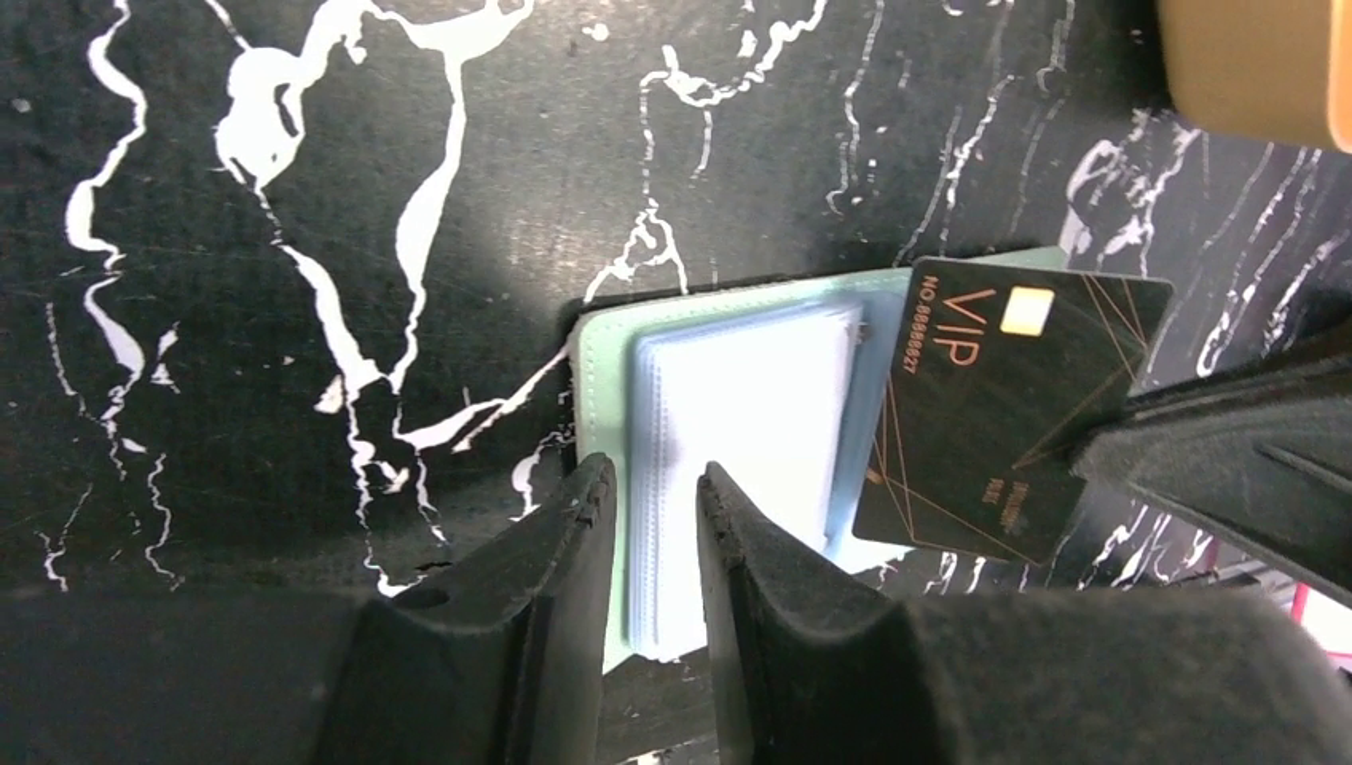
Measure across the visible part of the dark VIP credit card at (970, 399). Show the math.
Physical span ≈ 4.7 cm
Endpoints: (891, 381), (1089, 427)
Span in the image = √((1089 − 891)² + (427 − 381)²) = 203 px
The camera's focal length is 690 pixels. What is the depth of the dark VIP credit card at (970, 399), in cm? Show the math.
Distance = focal length × physical span / span in the image = 690 × 4.7 / 203 = 16.0 cm
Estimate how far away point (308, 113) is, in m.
0.108
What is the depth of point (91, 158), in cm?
9.8
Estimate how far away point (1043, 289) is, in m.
0.148
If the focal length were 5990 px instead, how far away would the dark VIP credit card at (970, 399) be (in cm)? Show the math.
Distance = focal length × physical span / span in the image = 5990 × 4.7 / 203 = 138.7 cm
